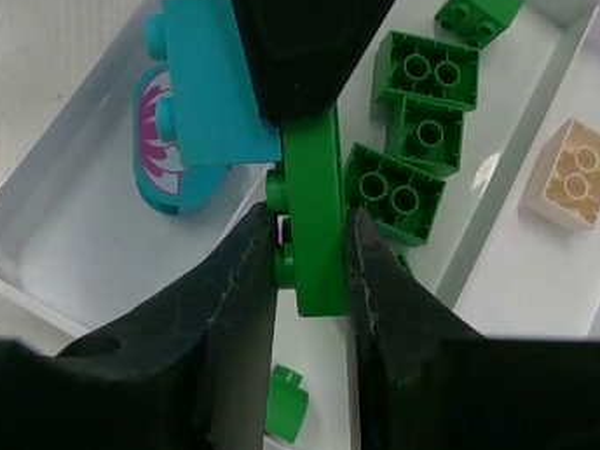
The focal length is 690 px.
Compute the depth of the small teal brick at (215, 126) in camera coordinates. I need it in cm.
12.5
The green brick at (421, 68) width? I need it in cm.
3.0
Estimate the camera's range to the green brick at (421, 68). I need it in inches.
13.3
